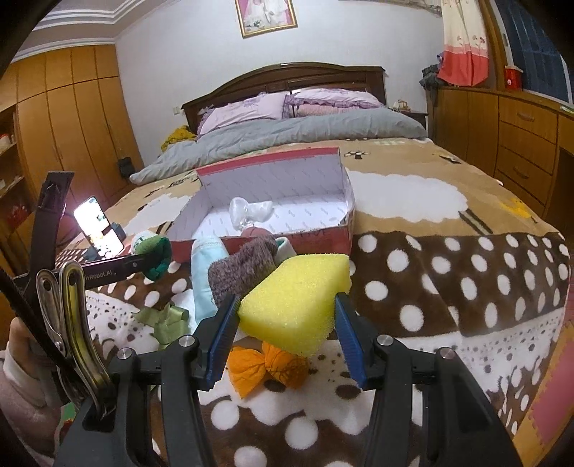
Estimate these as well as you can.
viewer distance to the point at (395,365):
2.4 inches
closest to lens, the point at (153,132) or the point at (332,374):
The point at (332,374)
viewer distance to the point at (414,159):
21.6 inches
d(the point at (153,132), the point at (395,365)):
119.4 inches
